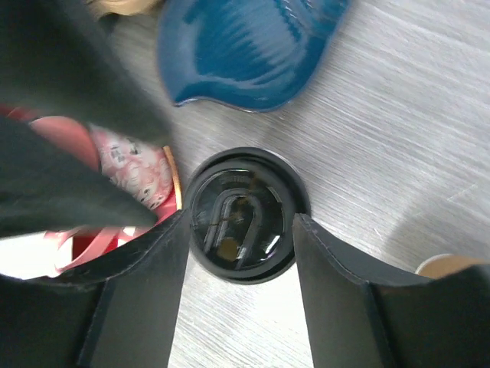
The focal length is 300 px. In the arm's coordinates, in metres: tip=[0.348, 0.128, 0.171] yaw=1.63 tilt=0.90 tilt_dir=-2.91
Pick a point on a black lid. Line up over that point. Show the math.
Black lid: pixel (246, 195)
Spot straight below the gripper: (253, 214)
Error right in the image ≈ -0.004 m
Error up in the image ≈ 0.011 m
Image right, in the arm's axes = (cos(yaw), sin(yaw)) = (cos(1.63), sin(1.63)) = (-0.059, 0.998)
Image up, in the arm's axes = (-sin(yaw), cos(yaw)) = (-0.998, -0.059)
Move = error right · image right + error up · image up = -0.004 · (-0.059, 0.998) + 0.011 · (-0.998, -0.059) = (-0.011, -0.005) m
New position = tip + move = (0.348, 0.128) + (-0.011, -0.005) = (0.337, 0.123) m
Distance to move = √((-0.011)² + (-0.005)²) = 0.012 m
Lined up before moving (within 0.02 m)? 0.012 < 0.02, so yes
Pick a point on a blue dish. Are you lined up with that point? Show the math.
Blue dish: pixel (246, 55)
Spot straight below the gripper: (253, 214)
Error right in the image ≈ -0.028 m
Error up in the image ≈ 0.145 m
Image right, in the arm's axes = (cos(yaw), sin(yaw)) = (cos(1.63), sin(1.63)) = (-0.059, 0.998)
Image up, in the arm's axes = (-sin(yaw), cos(yaw)) = (-0.998, -0.059)
Move = error right · image right + error up · image up = -0.028 · (-0.059, 0.998) + 0.145 · (-0.998, -0.059) = (-0.143, -0.036) m
New position = tip + move = (0.348, 0.128) + (-0.143, -0.036) = (0.205, 0.092) m
Distance to move = √((-0.143)² + (-0.036)²) = 0.147 m
Lined up (within 0.02 m)? 0.147 ≥ 0.02, so no
